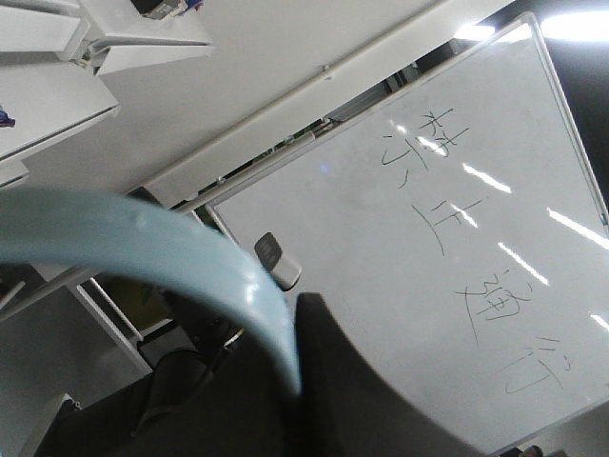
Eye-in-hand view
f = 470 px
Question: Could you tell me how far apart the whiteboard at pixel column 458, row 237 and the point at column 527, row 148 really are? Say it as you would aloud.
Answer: two hundred seventy millimetres

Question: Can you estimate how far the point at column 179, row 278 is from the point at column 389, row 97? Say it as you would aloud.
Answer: one thousand ninety-six millimetres

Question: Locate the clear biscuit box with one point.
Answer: not found

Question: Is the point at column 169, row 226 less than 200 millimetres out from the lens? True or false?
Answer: true

